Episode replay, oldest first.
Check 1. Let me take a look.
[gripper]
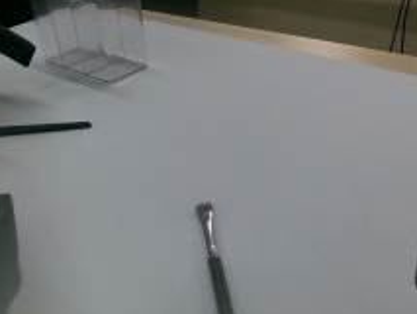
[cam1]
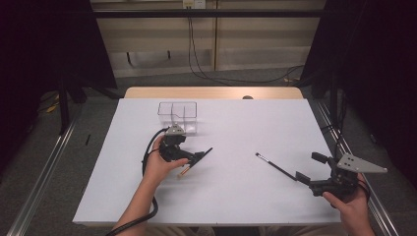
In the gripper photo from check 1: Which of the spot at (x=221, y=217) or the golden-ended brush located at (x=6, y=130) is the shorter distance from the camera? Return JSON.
{"answer": "spot at (x=221, y=217)"}
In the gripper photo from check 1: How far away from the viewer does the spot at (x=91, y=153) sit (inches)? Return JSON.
{"answer_in": 13.0}
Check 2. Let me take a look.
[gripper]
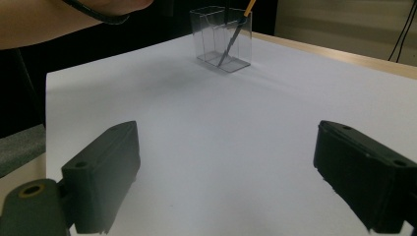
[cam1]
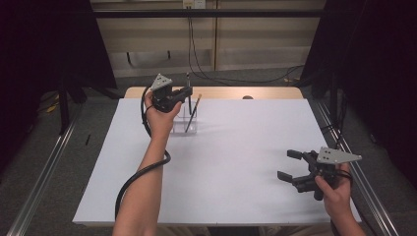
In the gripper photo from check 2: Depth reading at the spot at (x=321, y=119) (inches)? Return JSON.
{"answer_in": 10.7}
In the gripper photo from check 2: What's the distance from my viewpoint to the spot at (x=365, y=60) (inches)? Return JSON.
{"answer_in": 17.1}
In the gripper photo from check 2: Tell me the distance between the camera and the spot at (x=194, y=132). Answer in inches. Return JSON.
{"answer_in": 11.0}
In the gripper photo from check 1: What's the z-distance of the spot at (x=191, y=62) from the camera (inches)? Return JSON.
{"answer_in": 18.9}
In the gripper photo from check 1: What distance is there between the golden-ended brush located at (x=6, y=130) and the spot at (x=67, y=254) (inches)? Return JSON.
{"answer_in": 6.9}
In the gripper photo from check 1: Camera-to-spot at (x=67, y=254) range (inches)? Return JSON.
{"answer_in": 9.5}
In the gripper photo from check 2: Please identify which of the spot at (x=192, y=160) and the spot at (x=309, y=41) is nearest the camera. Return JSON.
{"answer": "spot at (x=192, y=160)"}
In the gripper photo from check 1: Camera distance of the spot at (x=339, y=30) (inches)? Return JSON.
{"answer_in": 58.1}
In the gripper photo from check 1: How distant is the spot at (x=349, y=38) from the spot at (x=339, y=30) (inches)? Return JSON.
{"answer_in": 1.6}
